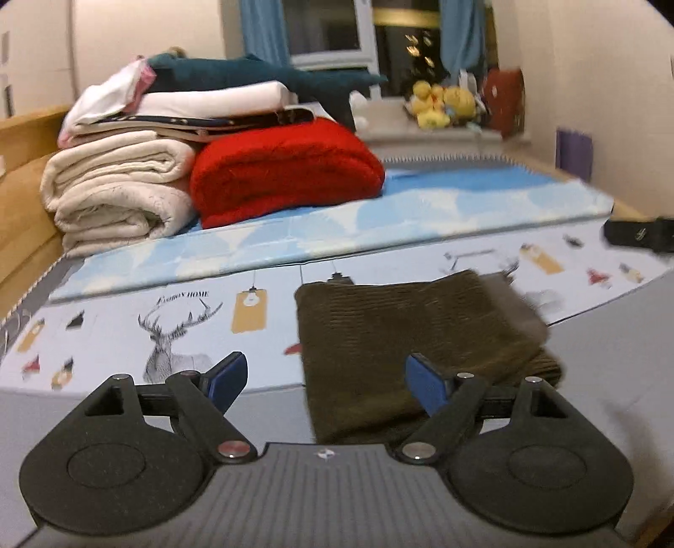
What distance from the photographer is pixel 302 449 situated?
2.39 inches

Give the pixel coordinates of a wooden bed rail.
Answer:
(21, 177)

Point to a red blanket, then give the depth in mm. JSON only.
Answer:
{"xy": [287, 169], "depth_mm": 830}

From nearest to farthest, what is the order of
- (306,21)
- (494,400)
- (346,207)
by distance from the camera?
(494,400) → (346,207) → (306,21)

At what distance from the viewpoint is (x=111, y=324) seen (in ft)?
1.78

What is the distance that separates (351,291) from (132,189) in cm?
75.0

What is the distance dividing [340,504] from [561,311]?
1.862 ft

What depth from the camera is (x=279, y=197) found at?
888 mm

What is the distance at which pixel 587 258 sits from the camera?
1.829 feet

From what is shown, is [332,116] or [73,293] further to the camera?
[332,116]

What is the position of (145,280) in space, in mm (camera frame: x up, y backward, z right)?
(5, -666, -442)

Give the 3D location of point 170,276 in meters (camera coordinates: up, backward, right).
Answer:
(0.015, -0.670, -0.370)

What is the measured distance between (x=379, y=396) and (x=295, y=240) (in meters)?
0.51

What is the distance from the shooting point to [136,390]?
0.265 ft

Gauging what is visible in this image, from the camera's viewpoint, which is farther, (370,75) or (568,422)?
(370,75)

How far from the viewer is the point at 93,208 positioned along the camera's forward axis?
784 mm

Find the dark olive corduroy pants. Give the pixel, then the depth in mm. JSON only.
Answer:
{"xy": [405, 337], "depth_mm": 390}

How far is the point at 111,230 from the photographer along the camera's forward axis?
32.55 inches

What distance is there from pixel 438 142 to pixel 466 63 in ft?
2.70

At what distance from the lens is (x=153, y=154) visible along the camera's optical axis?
79.6 cm
